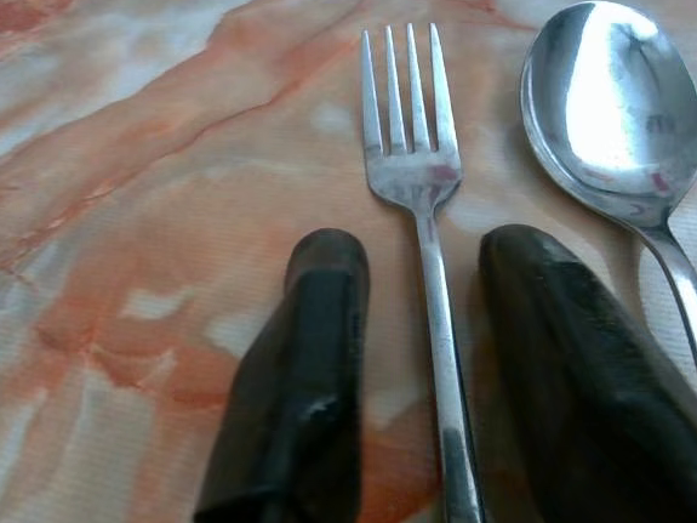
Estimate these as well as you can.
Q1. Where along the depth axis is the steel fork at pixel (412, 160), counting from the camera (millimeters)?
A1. 122 millimeters

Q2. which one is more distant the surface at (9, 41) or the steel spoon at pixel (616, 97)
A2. the surface at (9, 41)

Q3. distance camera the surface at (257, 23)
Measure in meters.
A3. 0.169 meters

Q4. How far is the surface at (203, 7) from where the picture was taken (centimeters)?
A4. 17.9 centimeters

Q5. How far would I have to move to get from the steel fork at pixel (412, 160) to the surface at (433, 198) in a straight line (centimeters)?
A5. 1.4 centimeters

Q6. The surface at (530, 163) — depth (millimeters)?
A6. 118 millimeters

